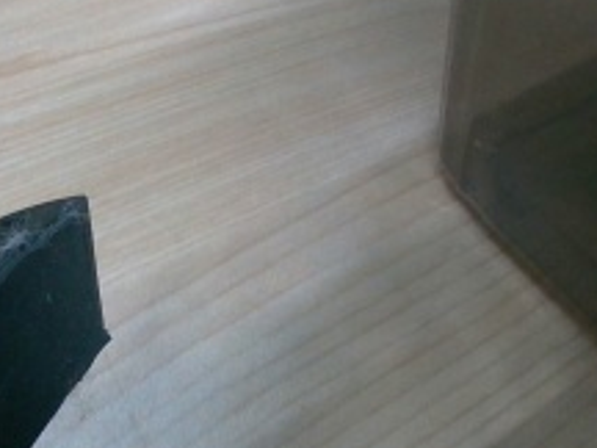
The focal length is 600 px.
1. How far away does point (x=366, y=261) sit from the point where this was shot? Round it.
roughly 6 inches
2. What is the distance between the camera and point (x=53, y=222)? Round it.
roughly 3 inches
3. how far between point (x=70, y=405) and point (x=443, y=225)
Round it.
roughly 4 inches
